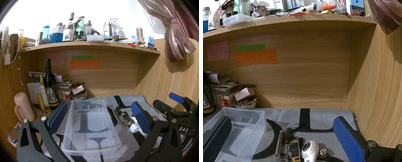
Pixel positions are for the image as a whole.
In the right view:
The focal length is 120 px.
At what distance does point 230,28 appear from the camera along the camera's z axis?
26.3 centimetres

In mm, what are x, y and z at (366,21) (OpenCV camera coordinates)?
(172, -153, 258)

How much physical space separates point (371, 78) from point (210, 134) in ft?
1.247

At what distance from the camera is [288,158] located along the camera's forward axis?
0.875 ft

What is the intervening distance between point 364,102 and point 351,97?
0.124m

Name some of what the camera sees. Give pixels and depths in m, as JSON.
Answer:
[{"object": "white shaver", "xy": [310, 158], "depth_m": 0.250}, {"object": "silver tube", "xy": [279, 143], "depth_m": 0.315}, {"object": "gray mat", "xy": [326, 117], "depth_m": 0.459}]

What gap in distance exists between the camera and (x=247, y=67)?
516mm

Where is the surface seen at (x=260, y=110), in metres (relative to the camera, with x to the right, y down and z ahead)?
(-0.177, 0.127, 0.487)

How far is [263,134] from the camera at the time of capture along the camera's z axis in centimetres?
35.9

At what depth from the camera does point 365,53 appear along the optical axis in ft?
1.168

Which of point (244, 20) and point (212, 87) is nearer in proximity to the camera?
point (244, 20)

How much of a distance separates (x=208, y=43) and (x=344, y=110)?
0.724 m

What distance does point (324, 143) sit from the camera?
33.3 centimetres

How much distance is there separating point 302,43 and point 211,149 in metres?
0.479

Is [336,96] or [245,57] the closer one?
[245,57]

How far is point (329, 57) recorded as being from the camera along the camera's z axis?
501mm

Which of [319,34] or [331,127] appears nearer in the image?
[331,127]

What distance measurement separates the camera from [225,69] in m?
0.518
